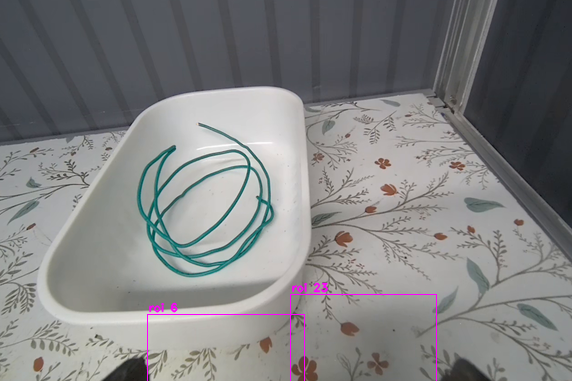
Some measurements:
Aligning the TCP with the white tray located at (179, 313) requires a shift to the left.
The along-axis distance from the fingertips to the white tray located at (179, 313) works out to 2.0 in.
